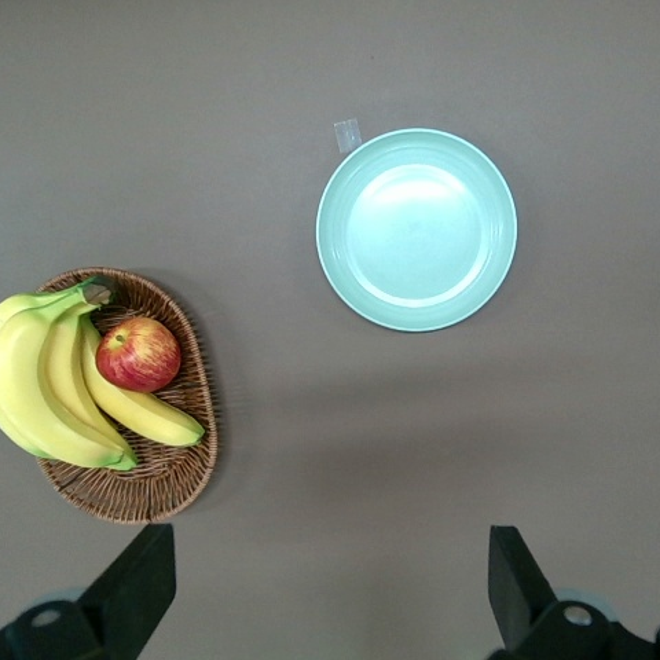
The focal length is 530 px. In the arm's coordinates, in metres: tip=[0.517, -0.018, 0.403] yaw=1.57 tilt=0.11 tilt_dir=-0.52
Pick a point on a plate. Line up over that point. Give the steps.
Plate: at (417, 230)
Where the gripper would land: (377, 325)
Offset right in the image ≈ 0.042 m
Offset up in the image ≈ 0.098 m
Image right, in the arm's axes = (cos(yaw), sin(yaw)) = (cos(1.57), sin(1.57)) = (0.001, 1.000)
Image up, in the arm's axes = (-sin(yaw), cos(yaw)) = (-1.000, 0.001)
Move = offset right * image right + offset up * image up = 0.042 * (0.001, 1.000) + 0.098 * (-1.000, 0.001) = (-0.098, 0.042) m
New position = tip + move = (0.517, -0.018) + (-0.098, 0.042) = (0.419, 0.024) m
Distance to move = sqrt((-0.098)^2 + 0.042^2) = 0.107 m
Lined up before moving (within 0.02 m)? 0.107 >= 0.02, so no
